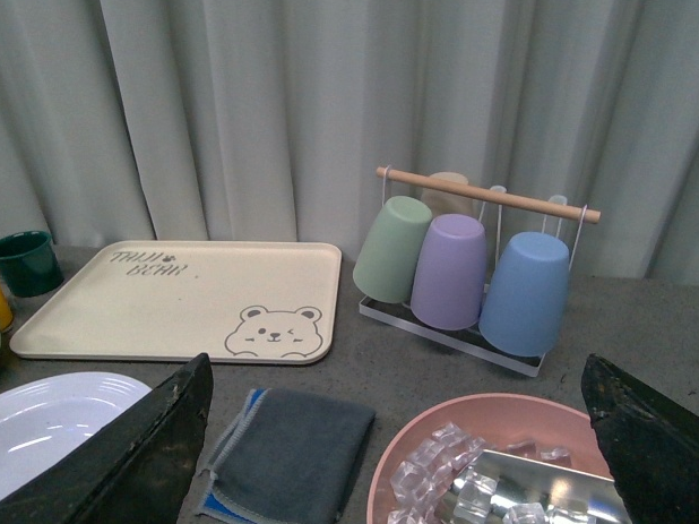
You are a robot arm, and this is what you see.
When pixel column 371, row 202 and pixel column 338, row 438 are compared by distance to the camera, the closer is pixel column 338, row 438.
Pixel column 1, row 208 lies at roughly 0.713 m from the camera.
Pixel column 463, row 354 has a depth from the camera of 0.515 m.
